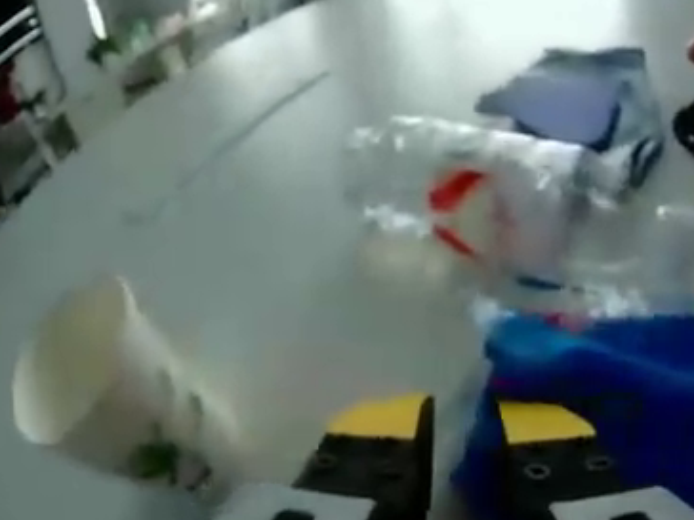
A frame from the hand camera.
The spot at [679, 515] lies at roughly 1.6 in from the camera.
The depth gap between the spot at [334, 101] and the farther spot at [218, 29] is 85.4 in.
The spot at [687, 77] lies at roughly 9.7 in from the camera.
In the comparison between the spot at [449, 326] and the spot at [206, 351], the closer to the camera is the spot at [449, 326].
Looking through the camera, the spot at [367, 355] is about 6.8 in away.
